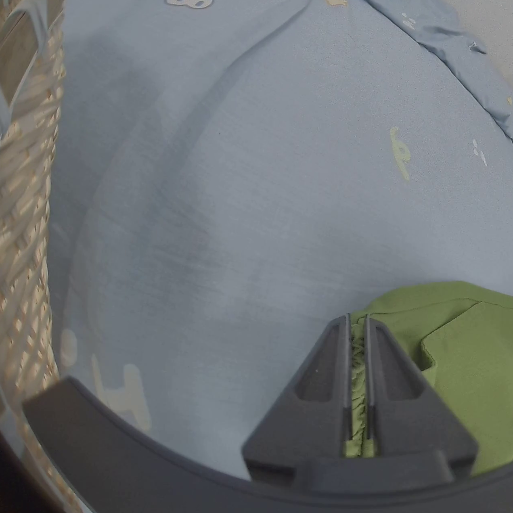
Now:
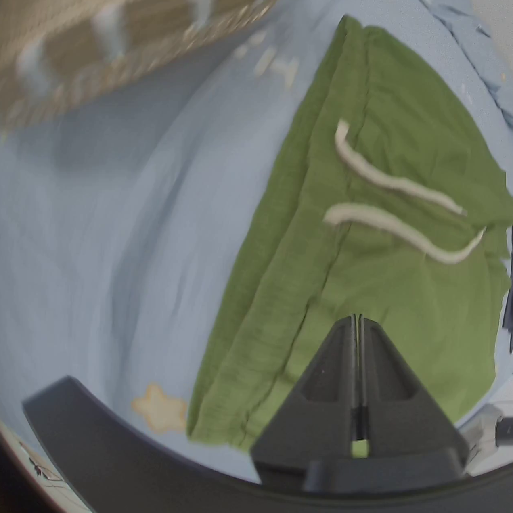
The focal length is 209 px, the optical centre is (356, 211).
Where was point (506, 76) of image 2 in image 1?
out of view
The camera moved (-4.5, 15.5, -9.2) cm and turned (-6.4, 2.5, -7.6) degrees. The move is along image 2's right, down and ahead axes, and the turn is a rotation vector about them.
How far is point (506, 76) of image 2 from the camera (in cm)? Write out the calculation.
Match in image 1: out of view, so can't triangulate
Depth by eye: about 55.8 cm
